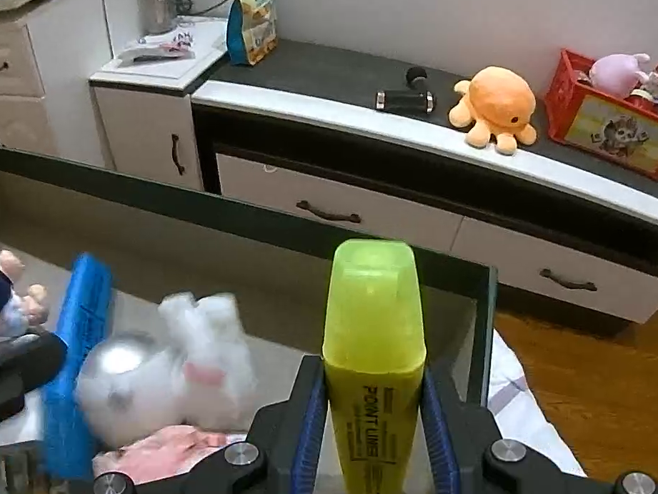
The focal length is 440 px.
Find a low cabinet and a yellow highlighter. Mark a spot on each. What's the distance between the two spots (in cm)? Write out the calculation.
Low cabinet: at (451, 193), depth: about 90.6 cm
Yellow highlighter: at (376, 357), depth: about 10.2 cm
Difference across the image: about 23.6 cm
Depth difference = 90.6 - 10.2 = 80.4 cm
Distance = sqrt(difference across the image^2 + depth difference^2) = sqrt(23.6^2 + 80.4^2) = 83.8 cm
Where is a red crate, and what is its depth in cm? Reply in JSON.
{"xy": [616, 121], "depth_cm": 83.5}
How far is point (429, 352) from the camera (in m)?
0.183
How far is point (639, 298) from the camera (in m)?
0.954
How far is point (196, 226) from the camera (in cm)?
17.6
